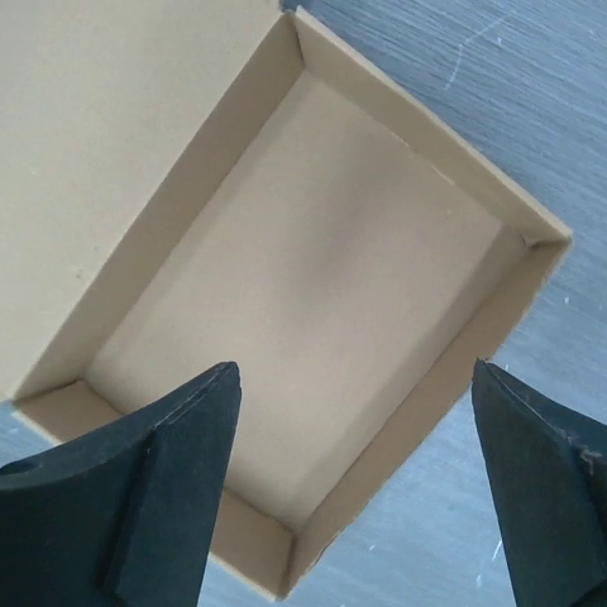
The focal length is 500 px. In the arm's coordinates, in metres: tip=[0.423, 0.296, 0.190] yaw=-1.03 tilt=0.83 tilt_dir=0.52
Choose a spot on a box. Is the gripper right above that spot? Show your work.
Box: pixel (328, 243)
Spot straight below the gripper: (351, 324)
Error right in the picture ≈ -0.014 m
Error up in the picture ≈ 0.052 m
Picture right, in the arm's axes = (cos(yaw), sin(yaw)) = (cos(-1.03), sin(-1.03)) = (0.515, -0.857)
Picture up, in the arm's axes = (-sin(yaw), cos(yaw)) = (0.857, 0.515)
Move = error right × picture right + error up × picture up = -0.014 × (0.515, -0.857) + 0.052 × (0.857, 0.515) = (0.037, 0.039) m
New position = tip + move = (0.423, 0.296) + (0.037, 0.039) = (0.460, 0.335) m
Length of the move = √(0.037² + 0.039²) = 0.054 m
Lined up (within 0.02 m)? 0.054 ≥ 0.02, so no
